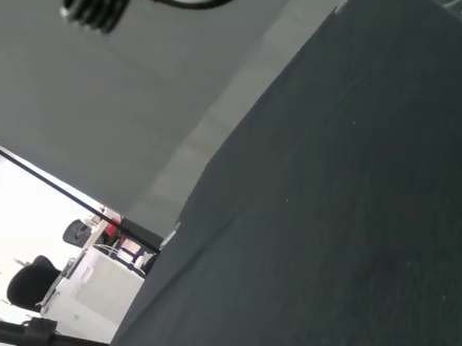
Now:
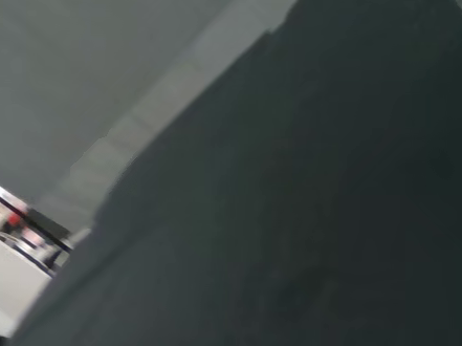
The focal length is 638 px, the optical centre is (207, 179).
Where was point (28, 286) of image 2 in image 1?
[130, 293]
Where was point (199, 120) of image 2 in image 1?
[270, 111]
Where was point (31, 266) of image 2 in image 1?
[131, 274]
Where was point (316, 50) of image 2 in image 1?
[380, 23]
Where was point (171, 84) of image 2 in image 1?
[245, 80]
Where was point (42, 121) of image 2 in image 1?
[124, 132]
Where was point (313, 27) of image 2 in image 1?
[376, 0]
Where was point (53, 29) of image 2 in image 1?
[125, 42]
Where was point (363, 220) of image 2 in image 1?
[435, 193]
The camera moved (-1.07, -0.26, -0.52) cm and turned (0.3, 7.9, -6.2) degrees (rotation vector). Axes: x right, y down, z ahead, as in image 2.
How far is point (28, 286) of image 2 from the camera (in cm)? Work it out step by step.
Match in image 1: (130, 293)
Lens distortion: small
With the camera's turn undone = (130, 293) rotated by (-0.3, -7.9, 6.2) degrees = (26, 286)
Shift in x = 26 - 28 = -2 px, too small to triangulate
Estimated depth ≈ 270.9 cm
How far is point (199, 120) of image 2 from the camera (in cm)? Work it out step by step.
Match in image 1: (270, 111)
Lens distortion: small
With the camera's turn undone = (270, 111) rotated by (-0.3, -7.9, 6.2) degrees = (189, 117)
Shift in x = 189 - 199 = -10 px
Pixels from centre = 189 - 207 = -18 px
Depth = (focal length × move right - pixels from centre × move ahead) / shift = (638 × (-1.07) - (-18) × (-0.52)) / (-10) = (-682.66 - 9.36) / (-10) = -692.02 / (-10) = 69.2 cm
